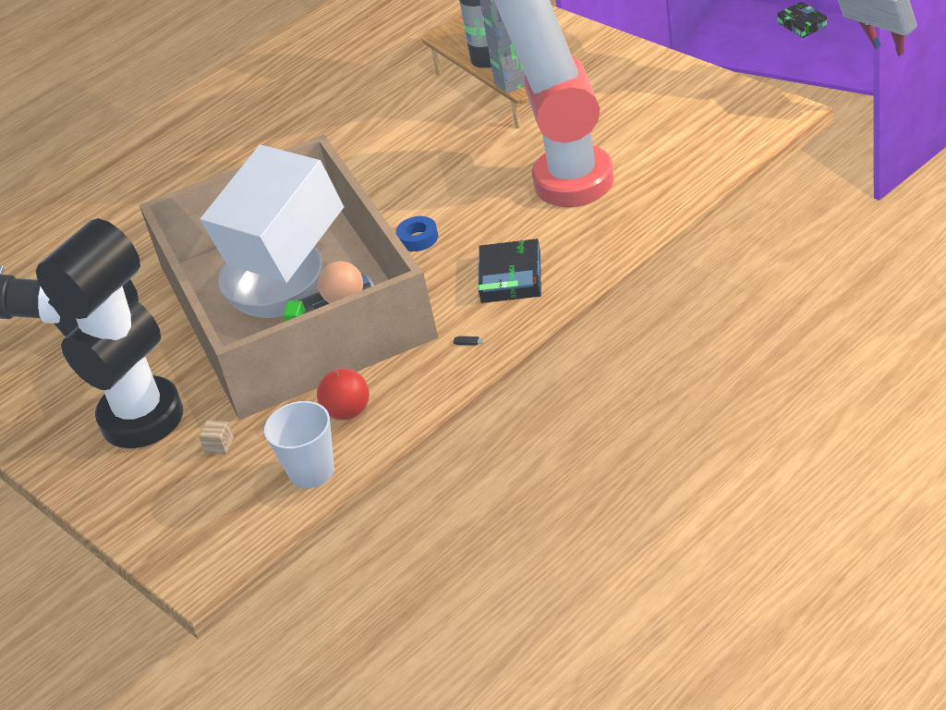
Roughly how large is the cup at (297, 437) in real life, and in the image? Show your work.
Physical size ≈ 11.0 cm
Edges: (294, 402), (303, 487)
Apparent size = √((303 - 294)² + (487 - 402)²) = 85 px
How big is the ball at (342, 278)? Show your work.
Physical size ≈ 6.0 cm
Edges: (319, 288), (359, 271)
Apparent size = √((359 - 319)² + (288 - 271)²) = 43 px
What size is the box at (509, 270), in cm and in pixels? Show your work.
Physical size ≈ 8.9 cm
Edges: (478, 274), (540, 267)
Apparent size = √((540 - 478)² + (274 - 267)²) = 62 px
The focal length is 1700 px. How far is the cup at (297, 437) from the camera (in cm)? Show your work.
Depth = focal length · physical size / apparent size = 1700 · 11.0 / 85 = 220.0 cm
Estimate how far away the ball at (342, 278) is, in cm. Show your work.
Depth = focal length · physical size / apparent size = 1700 · 6.0 / 43 = 237.2 cm
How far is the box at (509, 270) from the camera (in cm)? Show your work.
Depth = focal length · physical size / apparent size = 1700 · 8.9 / 62 = 244.0 cm
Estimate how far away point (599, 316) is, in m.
3.35
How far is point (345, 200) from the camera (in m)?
2.57
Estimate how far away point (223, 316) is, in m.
2.49
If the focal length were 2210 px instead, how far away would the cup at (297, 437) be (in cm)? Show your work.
Depth = focal length · physical size / apparent size = 2210 · 11.0 / 85 = 286.0 cm
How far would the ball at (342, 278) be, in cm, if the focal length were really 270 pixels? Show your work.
Depth = focal length · physical size / apparent size = 270 · 6.0 / 43 = 37.7 cm
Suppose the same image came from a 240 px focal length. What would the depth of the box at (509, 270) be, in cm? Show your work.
Depth = focal length · physical size / apparent size = 240 · 8.9 / 62 = 34.5 cm
